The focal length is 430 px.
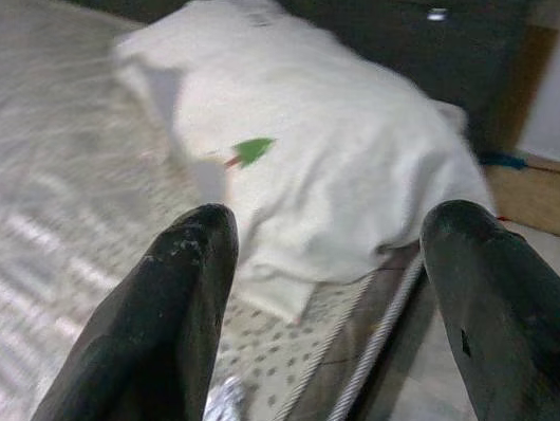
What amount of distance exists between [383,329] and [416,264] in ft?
0.378

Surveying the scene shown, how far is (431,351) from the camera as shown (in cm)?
88.2

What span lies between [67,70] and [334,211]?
29.57 inches

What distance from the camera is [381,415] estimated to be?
2.651 feet

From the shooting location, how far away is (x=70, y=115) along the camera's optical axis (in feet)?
2.652

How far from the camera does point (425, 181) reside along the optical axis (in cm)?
51.0

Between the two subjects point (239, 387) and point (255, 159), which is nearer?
point (239, 387)

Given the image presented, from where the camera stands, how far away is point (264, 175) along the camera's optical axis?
0.477 metres

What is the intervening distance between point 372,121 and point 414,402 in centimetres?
59.0

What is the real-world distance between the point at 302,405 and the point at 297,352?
51mm

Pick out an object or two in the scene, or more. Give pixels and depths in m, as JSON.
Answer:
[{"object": "crumpled wrapper", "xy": [216, 417], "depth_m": 0.408}]

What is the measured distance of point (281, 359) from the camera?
0.448m

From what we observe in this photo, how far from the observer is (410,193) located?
50.1 centimetres

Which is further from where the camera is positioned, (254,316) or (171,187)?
(171,187)

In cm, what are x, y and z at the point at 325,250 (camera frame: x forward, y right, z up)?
(47.7, 5.1, -4.4)

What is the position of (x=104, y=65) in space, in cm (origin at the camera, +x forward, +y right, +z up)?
(94.3, -38.0, 31.5)

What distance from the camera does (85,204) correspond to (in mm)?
628

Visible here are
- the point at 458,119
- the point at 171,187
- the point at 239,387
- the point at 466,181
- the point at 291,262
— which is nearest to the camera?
the point at 239,387
